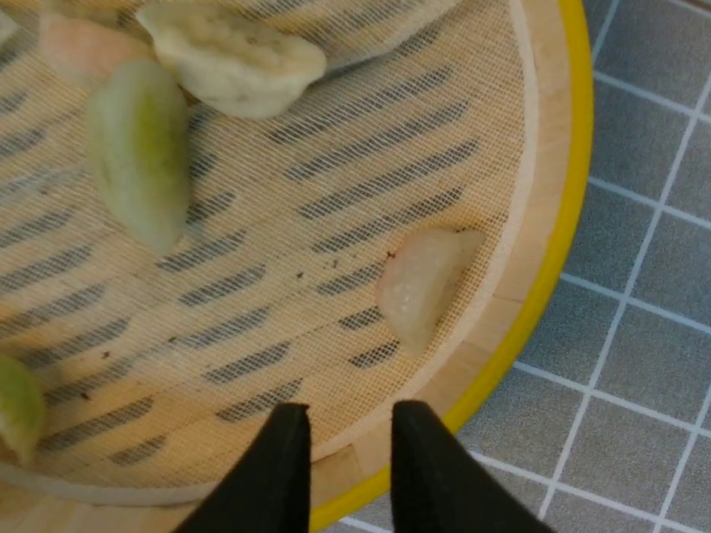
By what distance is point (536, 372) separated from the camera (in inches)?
10.74

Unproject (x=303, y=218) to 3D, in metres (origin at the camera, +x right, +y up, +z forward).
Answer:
(-0.018, 0.017, 0.230)

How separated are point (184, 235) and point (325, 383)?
0.07 metres

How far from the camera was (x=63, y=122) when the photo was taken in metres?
0.21

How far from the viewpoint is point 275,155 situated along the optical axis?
226 mm

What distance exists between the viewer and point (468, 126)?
228mm

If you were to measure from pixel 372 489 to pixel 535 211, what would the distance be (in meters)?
0.10

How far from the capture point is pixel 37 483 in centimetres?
21.6

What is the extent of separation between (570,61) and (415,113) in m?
0.05

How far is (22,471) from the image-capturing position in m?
0.21

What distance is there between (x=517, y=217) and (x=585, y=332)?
7.7 centimetres

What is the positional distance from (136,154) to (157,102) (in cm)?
1.8

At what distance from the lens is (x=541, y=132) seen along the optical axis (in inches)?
8.65

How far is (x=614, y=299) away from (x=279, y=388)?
142mm

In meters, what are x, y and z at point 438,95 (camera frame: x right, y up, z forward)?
(0.028, 0.058, 0.230)

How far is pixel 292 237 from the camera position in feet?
0.76

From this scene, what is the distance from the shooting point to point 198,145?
221mm

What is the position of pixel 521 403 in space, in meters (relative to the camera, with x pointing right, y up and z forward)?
(0.066, -0.054, 0.272)
